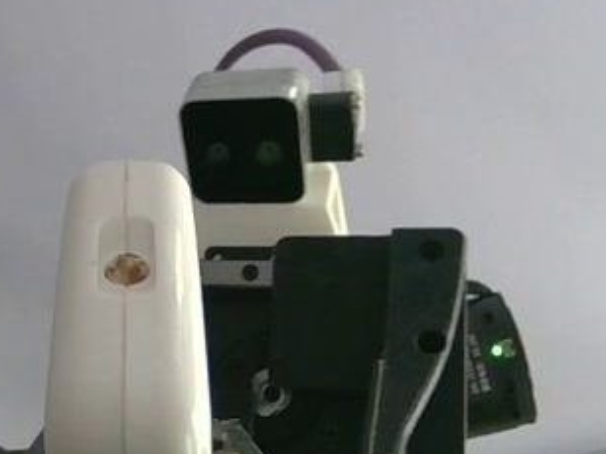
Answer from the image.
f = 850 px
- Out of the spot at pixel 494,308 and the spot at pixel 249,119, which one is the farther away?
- the spot at pixel 494,308
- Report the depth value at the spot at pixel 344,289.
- 27.8 centimeters
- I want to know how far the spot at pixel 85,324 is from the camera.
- 8.5 centimeters
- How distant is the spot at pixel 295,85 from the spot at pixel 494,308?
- 12.6 centimeters
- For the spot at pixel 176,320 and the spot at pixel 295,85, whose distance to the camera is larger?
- the spot at pixel 295,85
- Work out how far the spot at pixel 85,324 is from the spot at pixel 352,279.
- 19.8 centimeters
